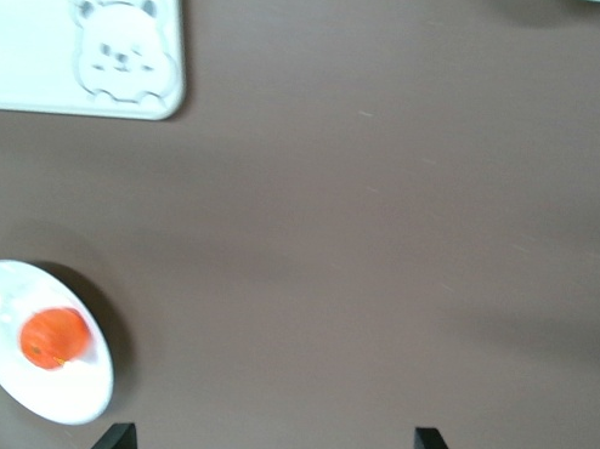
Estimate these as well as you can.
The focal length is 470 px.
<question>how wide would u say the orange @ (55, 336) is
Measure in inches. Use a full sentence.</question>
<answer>A gripper closing on the orange @ (55, 336) needs an opening of about 2.9 inches.</answer>
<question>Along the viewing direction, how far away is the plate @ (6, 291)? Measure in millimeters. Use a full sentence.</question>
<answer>The depth of the plate @ (6, 291) is 585 millimeters.</answer>
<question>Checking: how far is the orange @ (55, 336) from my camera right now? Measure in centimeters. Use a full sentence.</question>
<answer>From where the picture was taken, the orange @ (55, 336) is about 53.4 centimeters away.</answer>
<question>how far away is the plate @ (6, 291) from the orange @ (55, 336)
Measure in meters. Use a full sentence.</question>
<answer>The segment joining the orange @ (55, 336) and the plate @ (6, 291) has a length of 0.115 meters.</answer>
